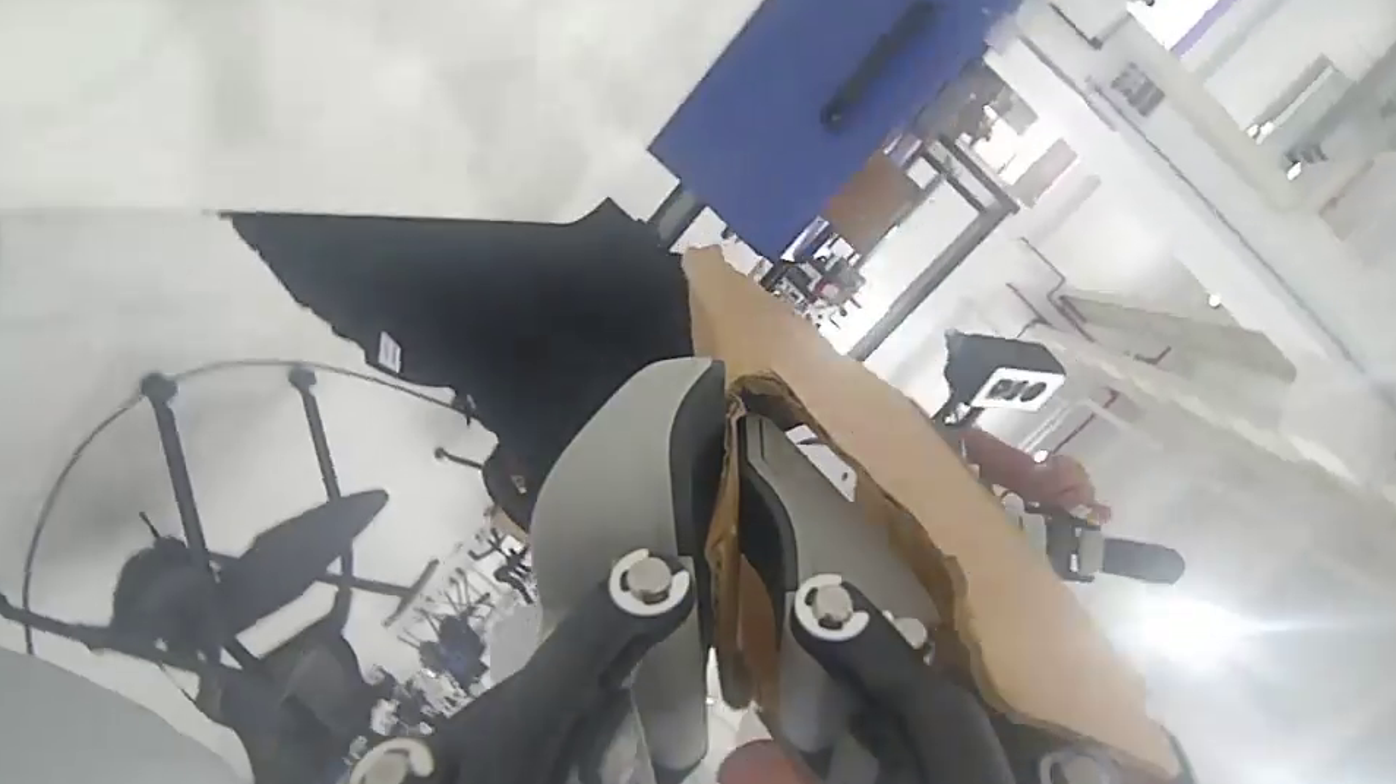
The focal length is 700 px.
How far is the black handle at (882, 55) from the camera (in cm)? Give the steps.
True size: about 14.1 cm
Edges: (822, 125), (931, 0)
Size in pixels = sqrt((931 - 822)^2 + (125 - 0)^2) = 166 px
Distance = focal length * true size / size in pixels = 700 * 14.1 / 166 = 59.5 cm
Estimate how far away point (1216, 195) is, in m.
5.338
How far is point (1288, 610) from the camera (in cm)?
488.3
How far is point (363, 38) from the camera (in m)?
0.269
